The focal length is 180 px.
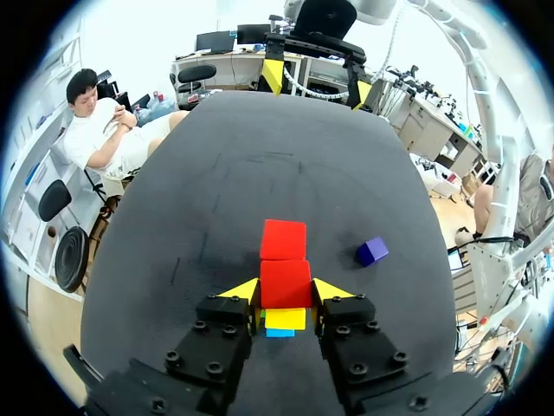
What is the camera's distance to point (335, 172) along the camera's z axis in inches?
13.80

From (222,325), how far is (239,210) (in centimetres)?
22.2

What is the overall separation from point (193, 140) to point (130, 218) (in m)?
0.228

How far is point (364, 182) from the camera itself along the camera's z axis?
1.138 ft

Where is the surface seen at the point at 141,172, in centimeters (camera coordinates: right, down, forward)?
(-31.0, -8.4, 29.6)

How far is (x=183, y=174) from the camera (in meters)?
0.304

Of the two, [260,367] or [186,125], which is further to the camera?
[186,125]

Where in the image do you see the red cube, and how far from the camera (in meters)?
(286, 279), 0.104 meters

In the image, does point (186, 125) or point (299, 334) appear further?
point (186, 125)

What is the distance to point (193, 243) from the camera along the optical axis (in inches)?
9.23

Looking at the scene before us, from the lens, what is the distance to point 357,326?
0.204 ft

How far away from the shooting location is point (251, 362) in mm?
158

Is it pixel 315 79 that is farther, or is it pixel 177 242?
pixel 315 79

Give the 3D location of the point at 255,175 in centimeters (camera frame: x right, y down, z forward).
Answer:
(-5.3, -6.5, 31.9)

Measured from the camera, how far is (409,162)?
0.428m

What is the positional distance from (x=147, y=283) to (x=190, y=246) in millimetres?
91

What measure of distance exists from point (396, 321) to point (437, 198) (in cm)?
213.0

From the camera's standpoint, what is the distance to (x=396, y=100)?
176.8cm
